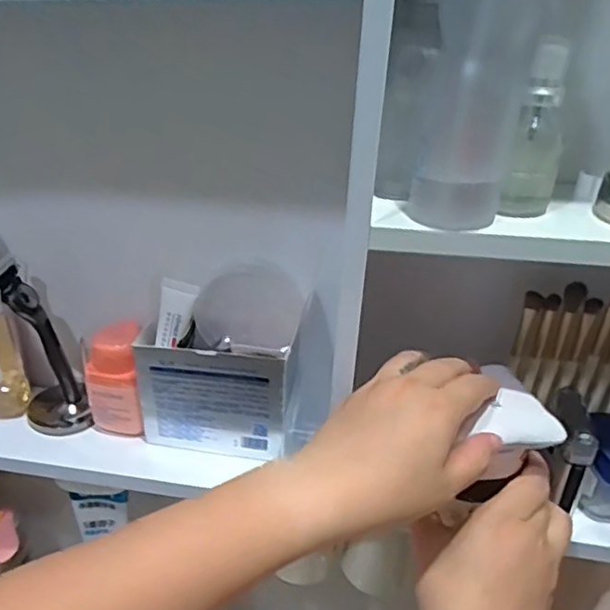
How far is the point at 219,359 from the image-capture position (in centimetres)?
44.1

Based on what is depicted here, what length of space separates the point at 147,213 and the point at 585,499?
1.431ft

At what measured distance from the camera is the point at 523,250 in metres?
0.349

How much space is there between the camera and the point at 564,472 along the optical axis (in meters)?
0.423

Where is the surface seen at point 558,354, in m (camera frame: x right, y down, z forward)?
(0.178, 0.039, 0.451)

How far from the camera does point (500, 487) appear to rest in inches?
15.26

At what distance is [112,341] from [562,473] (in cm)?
34.6

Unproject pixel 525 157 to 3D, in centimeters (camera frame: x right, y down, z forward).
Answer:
(11.9, -7.9, 35.7)

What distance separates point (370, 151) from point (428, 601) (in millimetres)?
257

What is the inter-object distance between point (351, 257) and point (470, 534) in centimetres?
18.3

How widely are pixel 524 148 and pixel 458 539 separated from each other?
23.1cm

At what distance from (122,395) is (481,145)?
1.043 ft

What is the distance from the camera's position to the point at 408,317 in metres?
0.531

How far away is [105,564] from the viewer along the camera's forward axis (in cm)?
25.1

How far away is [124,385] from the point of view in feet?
1.535

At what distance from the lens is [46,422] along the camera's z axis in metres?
0.521

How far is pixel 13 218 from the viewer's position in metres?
0.506

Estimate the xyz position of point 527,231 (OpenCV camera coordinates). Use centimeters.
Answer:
(11.9, -3.8, 34.9)
